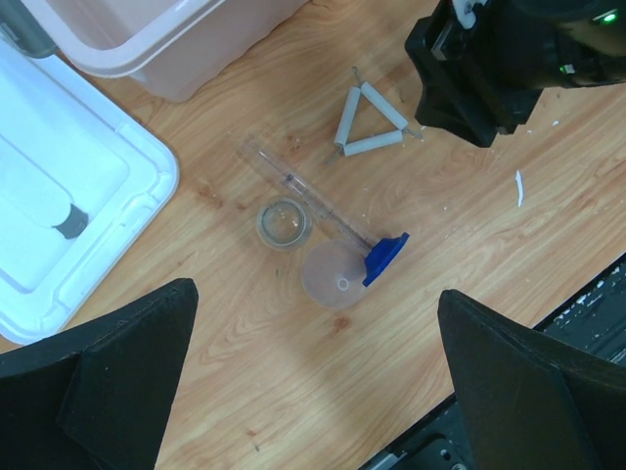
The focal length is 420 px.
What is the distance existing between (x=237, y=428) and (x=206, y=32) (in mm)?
331

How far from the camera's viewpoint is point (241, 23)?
0.323 metres

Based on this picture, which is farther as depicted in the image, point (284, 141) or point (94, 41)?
point (284, 141)

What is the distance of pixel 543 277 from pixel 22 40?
1.467 ft

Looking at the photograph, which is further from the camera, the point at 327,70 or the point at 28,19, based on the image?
the point at 327,70

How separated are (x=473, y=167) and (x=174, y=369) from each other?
0.344 metres

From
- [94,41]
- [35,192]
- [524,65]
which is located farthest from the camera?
[35,192]

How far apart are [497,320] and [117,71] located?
0.807ft

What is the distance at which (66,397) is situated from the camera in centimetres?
7.4

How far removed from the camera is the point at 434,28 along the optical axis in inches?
9.35

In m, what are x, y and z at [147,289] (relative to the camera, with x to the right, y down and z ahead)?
(-0.152, 0.050, 0.388)

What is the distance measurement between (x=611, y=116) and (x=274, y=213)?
33.4cm

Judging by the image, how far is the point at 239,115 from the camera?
1.286 feet

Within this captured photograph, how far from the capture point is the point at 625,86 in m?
0.397

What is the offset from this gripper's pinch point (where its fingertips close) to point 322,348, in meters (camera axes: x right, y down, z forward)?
(0.008, 0.084, 0.239)

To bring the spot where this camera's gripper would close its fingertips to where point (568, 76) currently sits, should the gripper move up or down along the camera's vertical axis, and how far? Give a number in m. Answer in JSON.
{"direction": "up", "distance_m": 0.104}

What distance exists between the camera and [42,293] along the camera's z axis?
38.1 cm

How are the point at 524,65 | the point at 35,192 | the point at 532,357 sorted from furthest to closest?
the point at 35,192, the point at 524,65, the point at 532,357

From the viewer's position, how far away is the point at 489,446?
103 mm

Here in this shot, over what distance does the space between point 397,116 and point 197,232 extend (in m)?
0.212

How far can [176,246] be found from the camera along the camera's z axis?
38.9 cm

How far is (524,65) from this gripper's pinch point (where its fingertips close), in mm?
182

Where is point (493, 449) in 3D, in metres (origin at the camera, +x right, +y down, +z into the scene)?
(0.044, 0.052, 0.100)

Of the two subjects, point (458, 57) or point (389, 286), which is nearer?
point (458, 57)

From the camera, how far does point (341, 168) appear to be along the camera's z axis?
0.392m

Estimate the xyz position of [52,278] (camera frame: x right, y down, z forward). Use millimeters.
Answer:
(-236, 39, 381)

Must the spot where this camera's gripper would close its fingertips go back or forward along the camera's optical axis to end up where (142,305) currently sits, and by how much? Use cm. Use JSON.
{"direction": "back", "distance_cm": 3.5}
